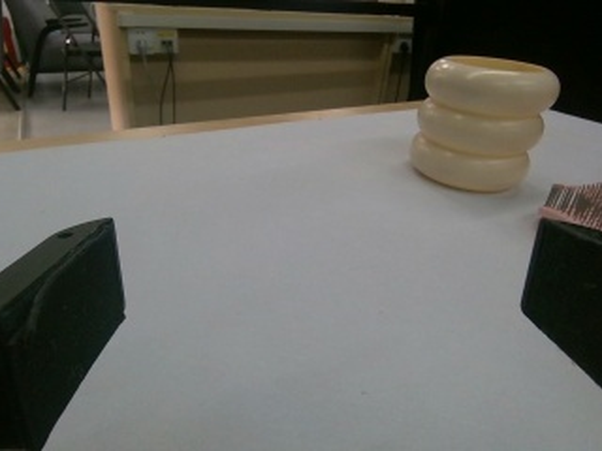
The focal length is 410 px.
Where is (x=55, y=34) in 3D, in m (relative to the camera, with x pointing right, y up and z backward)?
(-1.836, 1.428, -2.932)

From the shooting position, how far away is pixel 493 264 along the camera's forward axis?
0.872ft

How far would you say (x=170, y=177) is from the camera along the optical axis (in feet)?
1.110

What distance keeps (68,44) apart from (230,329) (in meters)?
3.476

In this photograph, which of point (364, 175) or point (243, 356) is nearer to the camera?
point (243, 356)

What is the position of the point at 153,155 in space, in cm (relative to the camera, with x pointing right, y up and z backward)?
(-14.0, 6.7, -37.9)

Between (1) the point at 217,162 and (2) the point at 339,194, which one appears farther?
(1) the point at 217,162

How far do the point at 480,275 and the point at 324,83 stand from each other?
5.511 ft

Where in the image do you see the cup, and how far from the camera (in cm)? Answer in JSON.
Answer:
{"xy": [488, 121], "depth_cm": 32.7}

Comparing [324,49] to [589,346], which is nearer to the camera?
[589,346]

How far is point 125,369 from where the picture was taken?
0.169m

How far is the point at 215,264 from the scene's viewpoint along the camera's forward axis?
24.0 centimetres

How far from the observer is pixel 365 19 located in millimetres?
1709

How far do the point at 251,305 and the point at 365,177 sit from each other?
0.653 ft

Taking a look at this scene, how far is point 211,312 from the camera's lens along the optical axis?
0.669ft

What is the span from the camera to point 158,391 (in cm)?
16.1

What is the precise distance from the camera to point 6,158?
34.6cm

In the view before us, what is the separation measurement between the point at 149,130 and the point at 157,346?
0.365 metres
